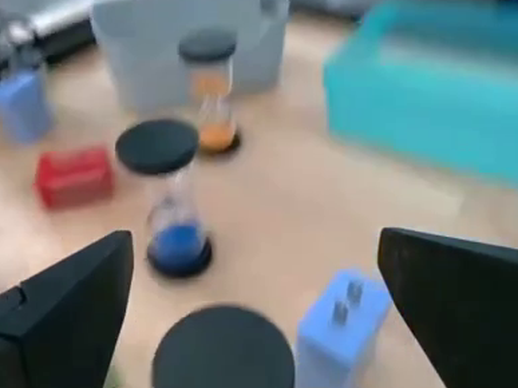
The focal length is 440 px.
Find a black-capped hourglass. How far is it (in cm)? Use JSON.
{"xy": [222, 359], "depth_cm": 14.1}
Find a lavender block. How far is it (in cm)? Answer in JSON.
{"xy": [343, 319], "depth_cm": 19.8}
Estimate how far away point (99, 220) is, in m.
0.34
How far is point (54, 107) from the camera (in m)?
0.47
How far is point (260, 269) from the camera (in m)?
0.29
